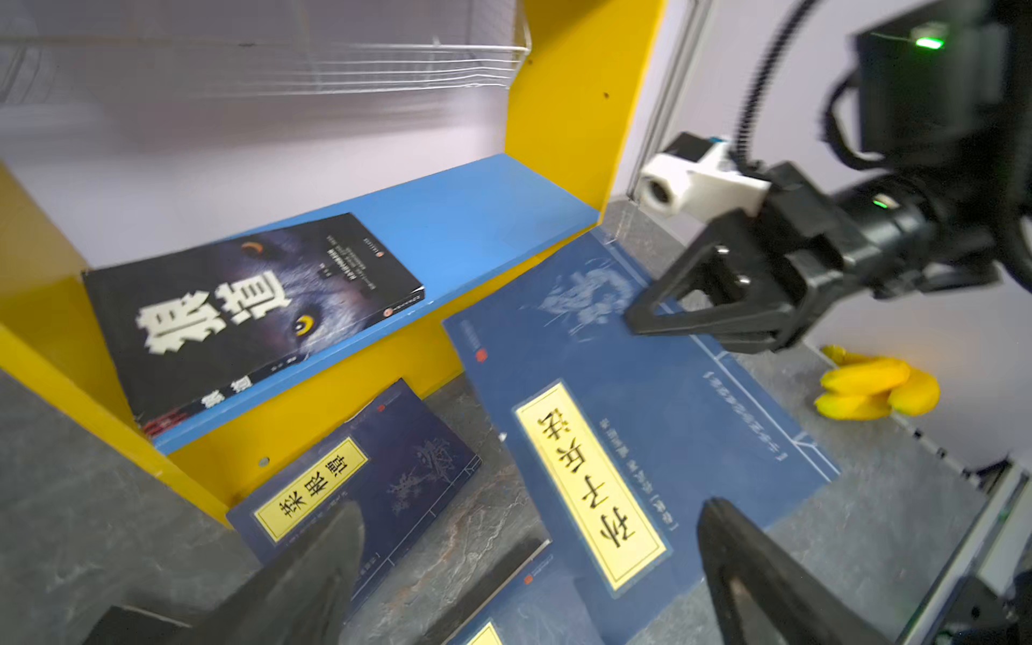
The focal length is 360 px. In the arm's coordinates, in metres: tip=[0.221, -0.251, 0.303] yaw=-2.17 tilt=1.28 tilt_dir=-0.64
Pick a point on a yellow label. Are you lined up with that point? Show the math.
Yellow label: at (592, 486)
Going straight down, the gripper lands at: (482, 631)
Gap right in the image ≈ 0.047 m
Gap up in the image ≈ 0.044 m
Image right, in the arm's axes = (cos(yaw), sin(yaw)) = (cos(-2.17), sin(-2.17)) = (-0.564, -0.826)
Image up, in the arm's axes = (-sin(yaw), cos(yaw)) = (0.826, -0.564)
Move = gap right * image right + gap up * image up = 0.047 * (-0.564, -0.826) + 0.044 * (0.826, -0.564) = (0.010, -0.064) m
New position = tip + move = (0.221, -0.251) + (0.010, -0.064) = (0.231, -0.315) m
Distance to move = sqrt(0.010^2 + (-0.064)^2) = 0.065 m
Lined up (within 0.02 m)? 0.065 >= 0.02, so no
